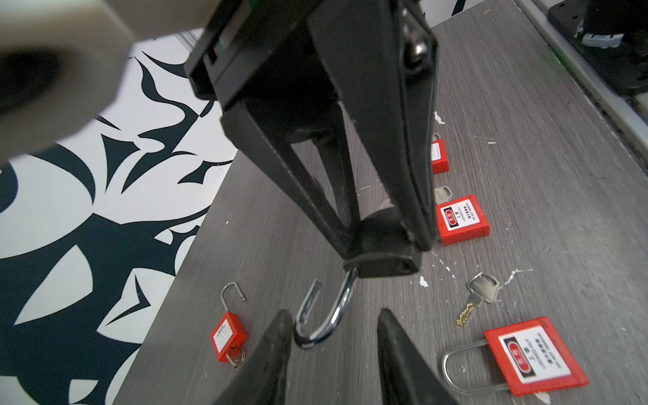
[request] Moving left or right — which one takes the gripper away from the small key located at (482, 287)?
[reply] Left
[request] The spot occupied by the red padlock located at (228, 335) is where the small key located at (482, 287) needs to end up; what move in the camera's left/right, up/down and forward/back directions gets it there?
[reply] 11.2 inches left; 3.9 inches down; 3.8 inches forward
